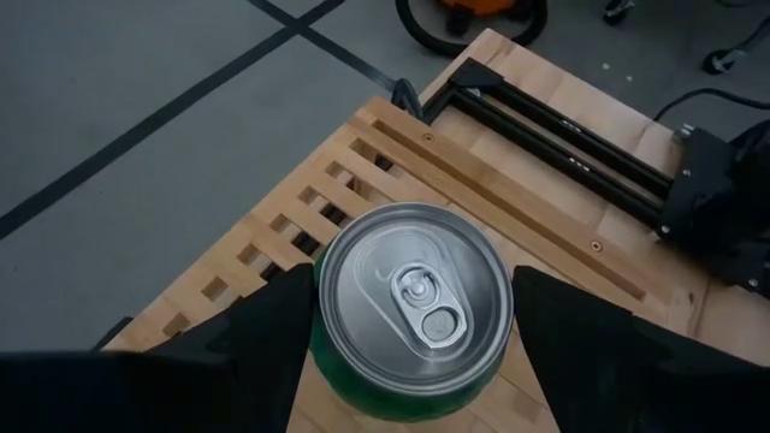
Aligning the claw with the green aluminium can at (413, 322) in the gripper frame takes 3 mm left and 4 mm down.
Distance from the fingertips to the silver pull-tab lid at (424, 296): 6 mm.
The distance between the camera and the green aluminium can at (413, 322) comes out to 100 mm.
